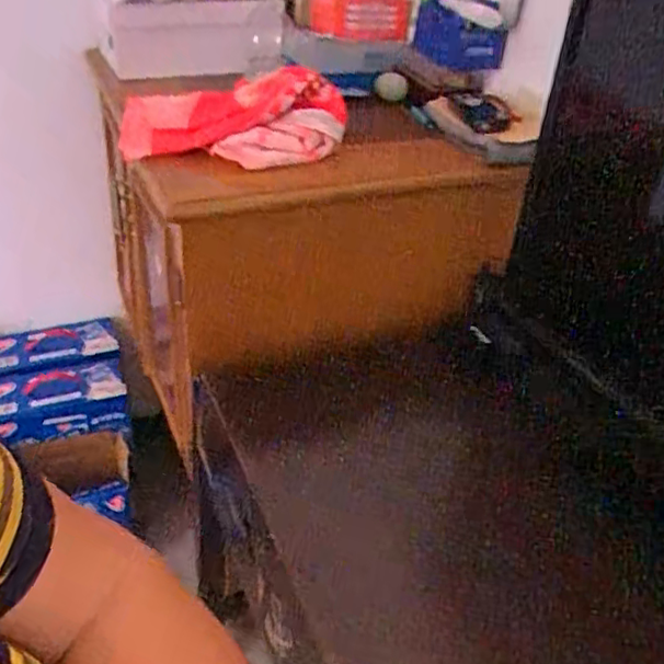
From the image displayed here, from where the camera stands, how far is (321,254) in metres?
0.859

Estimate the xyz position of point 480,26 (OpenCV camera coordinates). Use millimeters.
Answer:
(188, -387, 847)

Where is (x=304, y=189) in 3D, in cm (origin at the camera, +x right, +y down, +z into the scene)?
(-3.4, -17.4, 81.3)

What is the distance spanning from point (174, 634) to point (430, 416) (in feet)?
1.902

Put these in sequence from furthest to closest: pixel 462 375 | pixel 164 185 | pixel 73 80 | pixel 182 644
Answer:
pixel 73 80, pixel 462 375, pixel 164 185, pixel 182 644

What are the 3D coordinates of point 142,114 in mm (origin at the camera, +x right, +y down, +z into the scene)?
(-233, -268, 823)

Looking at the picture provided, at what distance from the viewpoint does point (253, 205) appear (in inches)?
32.28

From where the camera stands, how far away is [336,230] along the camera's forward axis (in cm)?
84.5

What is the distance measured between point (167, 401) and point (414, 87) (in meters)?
0.643

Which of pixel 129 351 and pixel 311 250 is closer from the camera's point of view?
pixel 311 250

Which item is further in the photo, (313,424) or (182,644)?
(313,424)

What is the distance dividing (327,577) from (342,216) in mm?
500

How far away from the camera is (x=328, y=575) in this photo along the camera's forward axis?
0.935 m

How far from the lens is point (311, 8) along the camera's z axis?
0.943m

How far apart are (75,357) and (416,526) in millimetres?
845

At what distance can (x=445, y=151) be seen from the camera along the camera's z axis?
3.006 feet

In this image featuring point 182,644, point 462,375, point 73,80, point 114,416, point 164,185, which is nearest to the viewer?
point 182,644

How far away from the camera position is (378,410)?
0.912m

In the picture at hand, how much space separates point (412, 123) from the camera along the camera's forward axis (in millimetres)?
936

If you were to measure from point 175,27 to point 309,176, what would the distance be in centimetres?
31.3

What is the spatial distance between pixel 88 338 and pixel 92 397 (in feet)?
0.420

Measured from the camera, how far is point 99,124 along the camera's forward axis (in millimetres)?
1141

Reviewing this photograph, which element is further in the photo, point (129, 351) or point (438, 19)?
point (129, 351)
